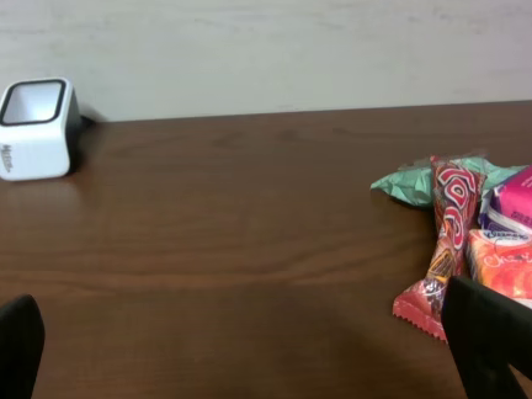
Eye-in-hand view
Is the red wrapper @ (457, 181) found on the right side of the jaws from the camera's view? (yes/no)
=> yes
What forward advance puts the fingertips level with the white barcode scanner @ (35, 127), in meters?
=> around 0.343 m
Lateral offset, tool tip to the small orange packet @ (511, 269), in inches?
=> right by 8.0 in
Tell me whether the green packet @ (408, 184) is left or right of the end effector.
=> right
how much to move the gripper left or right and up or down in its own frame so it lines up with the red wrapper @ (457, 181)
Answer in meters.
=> right by 0.193 m, then down by 0.075 m
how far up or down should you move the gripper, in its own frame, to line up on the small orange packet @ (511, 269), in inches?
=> down by 4.3 in
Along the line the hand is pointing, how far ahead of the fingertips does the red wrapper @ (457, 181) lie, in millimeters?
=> around 238 mm
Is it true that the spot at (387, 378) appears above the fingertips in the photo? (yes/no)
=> no
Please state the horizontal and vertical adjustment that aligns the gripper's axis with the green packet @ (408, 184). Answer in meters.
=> right by 0.171 m, then down by 0.097 m
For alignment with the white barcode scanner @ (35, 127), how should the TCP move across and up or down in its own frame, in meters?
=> left by 0.215 m, then down by 0.061 m
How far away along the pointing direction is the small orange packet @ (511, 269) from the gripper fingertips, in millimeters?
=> around 163 mm
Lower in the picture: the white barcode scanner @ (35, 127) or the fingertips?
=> the fingertips
